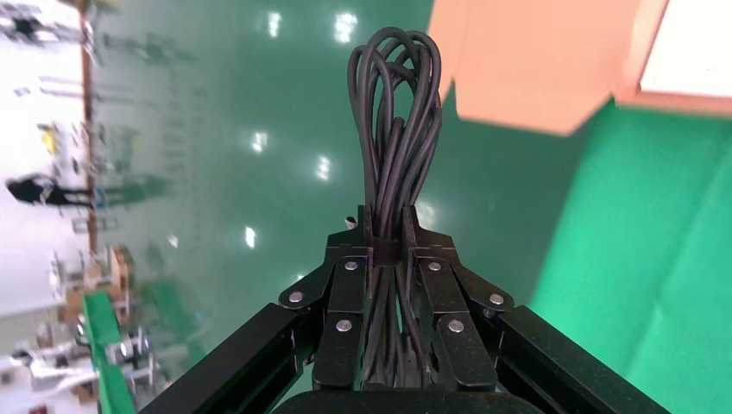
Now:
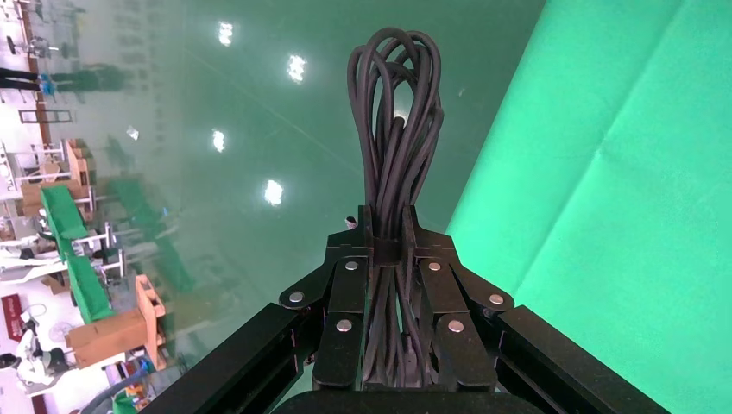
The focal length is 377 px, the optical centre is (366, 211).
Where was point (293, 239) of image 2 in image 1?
hidden
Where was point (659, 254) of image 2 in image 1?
out of view
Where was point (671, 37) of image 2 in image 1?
[709, 206]
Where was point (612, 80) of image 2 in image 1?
[658, 240]
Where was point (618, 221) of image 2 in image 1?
[698, 382]
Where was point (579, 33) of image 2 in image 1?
[615, 196]
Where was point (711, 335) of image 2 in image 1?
out of view
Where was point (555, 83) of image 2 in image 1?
[599, 239]
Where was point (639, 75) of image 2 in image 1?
[685, 237]
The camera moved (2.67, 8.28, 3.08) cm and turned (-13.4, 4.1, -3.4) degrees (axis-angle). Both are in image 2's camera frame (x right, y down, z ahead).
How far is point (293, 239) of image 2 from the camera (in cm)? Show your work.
Same point in image 1: hidden, so can't triangulate
Depth by eye ≈ 80.9 cm
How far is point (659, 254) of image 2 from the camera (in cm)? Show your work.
Same point in image 1: out of view, so can't triangulate
Depth by eye ≈ 36.6 cm
